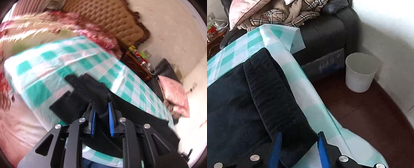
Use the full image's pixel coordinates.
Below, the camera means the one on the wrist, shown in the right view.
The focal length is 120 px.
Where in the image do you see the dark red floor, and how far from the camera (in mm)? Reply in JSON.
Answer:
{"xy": [379, 132], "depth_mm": 641}

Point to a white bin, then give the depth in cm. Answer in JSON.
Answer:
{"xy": [360, 74], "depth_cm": 69.2}

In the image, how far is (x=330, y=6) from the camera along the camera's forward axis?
0.61m

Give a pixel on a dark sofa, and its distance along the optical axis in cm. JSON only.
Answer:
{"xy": [329, 26], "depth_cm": 63.2}

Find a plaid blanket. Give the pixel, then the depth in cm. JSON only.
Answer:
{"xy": [295, 11], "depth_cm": 57.9}

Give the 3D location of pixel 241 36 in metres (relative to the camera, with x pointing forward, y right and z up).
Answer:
(0.414, -0.263, 0.199)

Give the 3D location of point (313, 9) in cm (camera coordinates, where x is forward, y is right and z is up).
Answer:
(62.1, 2.6, 43.6)

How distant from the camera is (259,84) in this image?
147mm

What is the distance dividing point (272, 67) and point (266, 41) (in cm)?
19.0

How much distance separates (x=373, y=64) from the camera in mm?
742

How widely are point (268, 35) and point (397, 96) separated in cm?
80.0

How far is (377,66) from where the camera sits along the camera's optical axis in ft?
2.42

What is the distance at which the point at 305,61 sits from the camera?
2.279 ft

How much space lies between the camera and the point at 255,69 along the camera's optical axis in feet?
0.53

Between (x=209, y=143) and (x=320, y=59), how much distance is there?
0.68m

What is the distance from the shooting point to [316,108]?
0.531ft

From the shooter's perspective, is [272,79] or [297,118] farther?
[272,79]

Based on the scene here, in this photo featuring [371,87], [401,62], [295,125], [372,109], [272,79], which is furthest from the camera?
[371,87]

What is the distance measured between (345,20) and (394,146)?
2.650ft

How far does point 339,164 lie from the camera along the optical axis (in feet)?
0.21

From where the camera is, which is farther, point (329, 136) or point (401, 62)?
point (401, 62)
